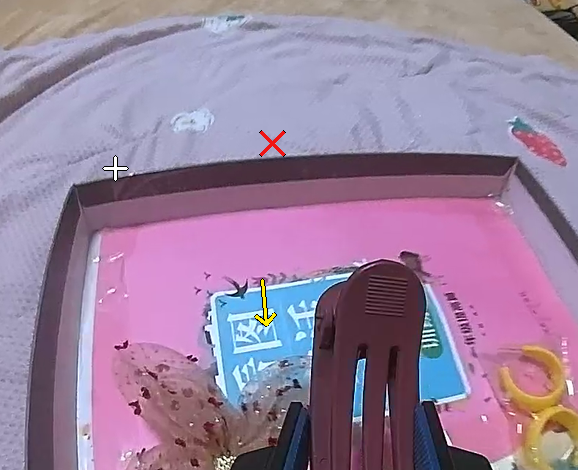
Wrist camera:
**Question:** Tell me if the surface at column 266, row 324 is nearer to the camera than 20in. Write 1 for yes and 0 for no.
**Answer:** 1

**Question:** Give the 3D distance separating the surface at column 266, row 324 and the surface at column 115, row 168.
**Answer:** 6.6in.

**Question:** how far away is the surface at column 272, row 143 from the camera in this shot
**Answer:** 13.0in.

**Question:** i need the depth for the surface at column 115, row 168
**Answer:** 12.1in.

